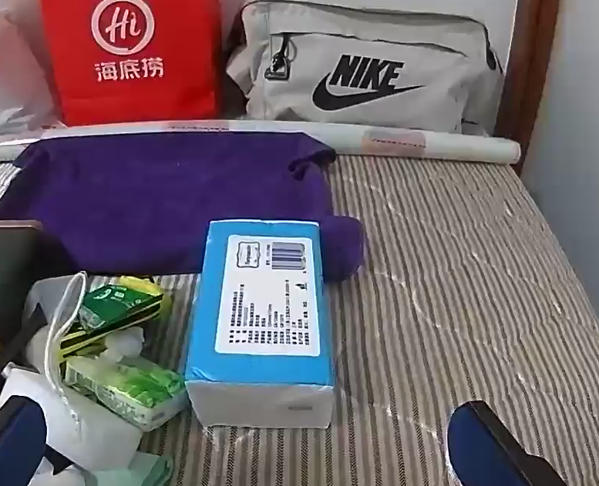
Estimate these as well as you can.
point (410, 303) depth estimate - 40.8cm
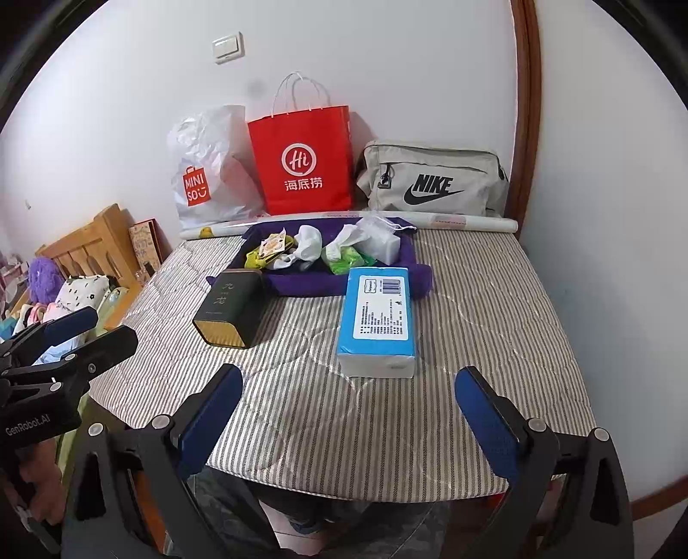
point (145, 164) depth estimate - 65.5cm
